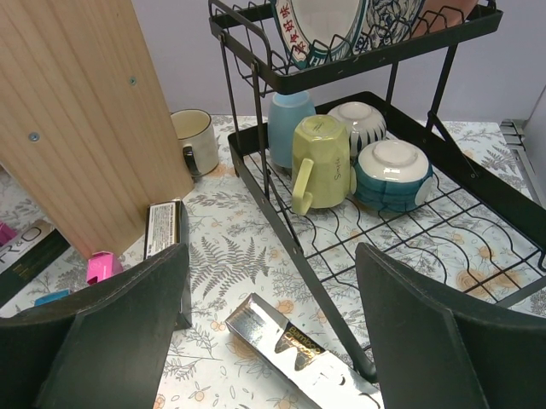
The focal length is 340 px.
the yellow-green mug at pixel (321, 166) physical width - 7.4 centimeters
the white mug at pixel (194, 128) estimated length - 11.4 centimeters
the yellow-green mug at pixel (321, 166) max extent - 12.4 centimeters
deeper object, the white mug at pixel (194, 128) vs the yellow-green mug at pixel (321, 166) - the white mug
Euclidean distance the silver carton at pixel (322, 377) to the yellow-green mug at pixel (321, 166) - 23.9 centimeters
